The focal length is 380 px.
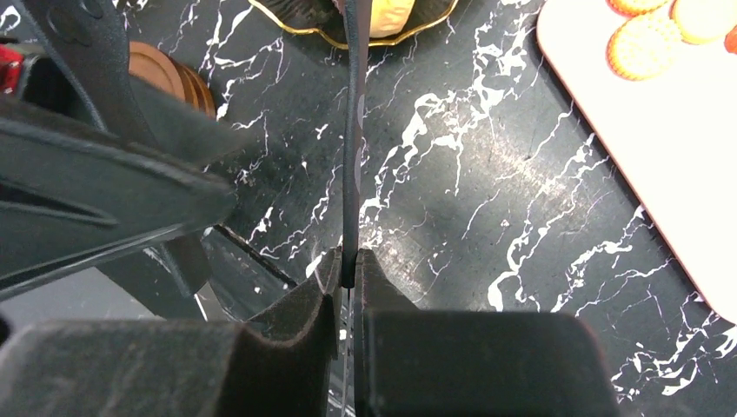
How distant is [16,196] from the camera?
0.099 metres

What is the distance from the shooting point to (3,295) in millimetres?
107

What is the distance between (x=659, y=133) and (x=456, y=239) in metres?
0.180

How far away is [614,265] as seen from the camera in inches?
12.35

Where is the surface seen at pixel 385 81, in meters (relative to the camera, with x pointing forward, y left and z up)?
(0.334, -0.014, 0.116)

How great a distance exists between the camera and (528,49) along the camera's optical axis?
0.311 meters

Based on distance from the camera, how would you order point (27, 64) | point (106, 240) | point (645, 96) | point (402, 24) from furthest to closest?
point (645, 96) > point (402, 24) > point (27, 64) > point (106, 240)

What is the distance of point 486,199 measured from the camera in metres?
0.327

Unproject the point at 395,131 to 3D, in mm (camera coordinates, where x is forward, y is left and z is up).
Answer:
(336, -23, 72)

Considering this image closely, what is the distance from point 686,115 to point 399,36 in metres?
0.233

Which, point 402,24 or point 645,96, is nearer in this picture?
point 402,24

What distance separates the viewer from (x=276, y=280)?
1.206 feet

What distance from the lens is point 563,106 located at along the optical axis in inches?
12.21

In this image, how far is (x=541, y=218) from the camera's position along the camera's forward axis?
0.321 meters

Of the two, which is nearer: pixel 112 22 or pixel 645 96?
pixel 112 22

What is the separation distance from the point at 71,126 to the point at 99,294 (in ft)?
1.276

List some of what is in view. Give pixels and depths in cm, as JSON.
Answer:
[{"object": "pink tray", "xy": [660, 148], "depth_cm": 29.7}]

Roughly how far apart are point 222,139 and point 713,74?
14.16 inches
